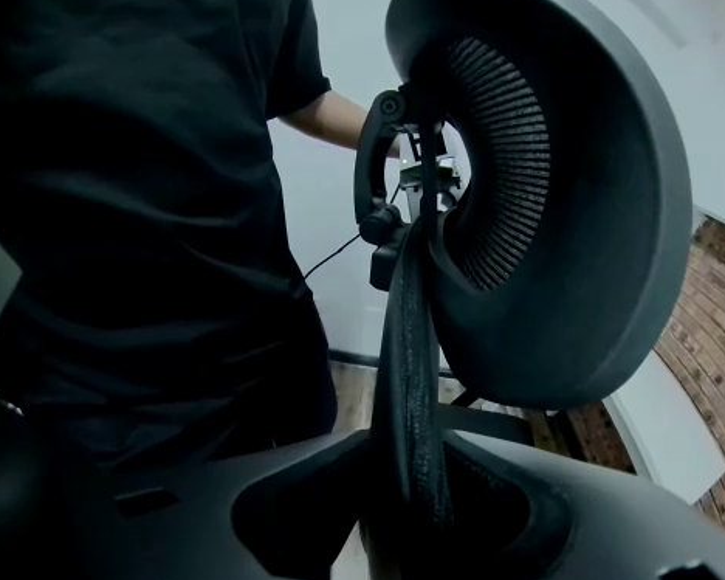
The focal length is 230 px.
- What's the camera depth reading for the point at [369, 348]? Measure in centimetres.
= 125.5
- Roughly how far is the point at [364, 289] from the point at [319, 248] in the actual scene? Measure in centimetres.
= 26.6
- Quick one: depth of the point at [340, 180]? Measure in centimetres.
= 87.3
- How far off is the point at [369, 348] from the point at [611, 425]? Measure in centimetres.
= 141.7
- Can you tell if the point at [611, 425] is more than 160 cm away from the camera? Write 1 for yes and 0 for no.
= 0
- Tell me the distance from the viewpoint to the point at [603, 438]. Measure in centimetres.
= 66.8
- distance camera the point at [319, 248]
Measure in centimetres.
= 103.2
